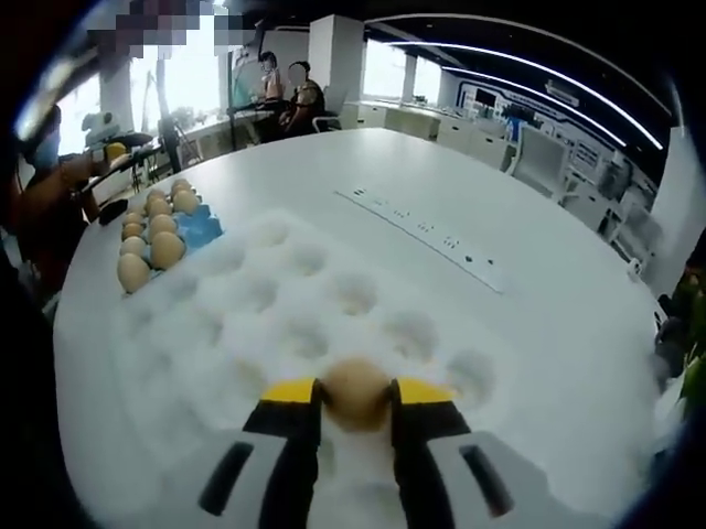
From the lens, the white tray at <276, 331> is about 14.1 centimetres away.
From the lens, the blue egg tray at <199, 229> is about 23.3 centimetres away.
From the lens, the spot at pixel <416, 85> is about 465.4 centimetres away.
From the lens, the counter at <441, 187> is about 41.6 centimetres away.
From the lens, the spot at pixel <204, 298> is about 15.4 centimetres away.
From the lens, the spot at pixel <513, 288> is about 22.8 centimetres away.
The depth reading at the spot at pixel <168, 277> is 16.3 centimetres.
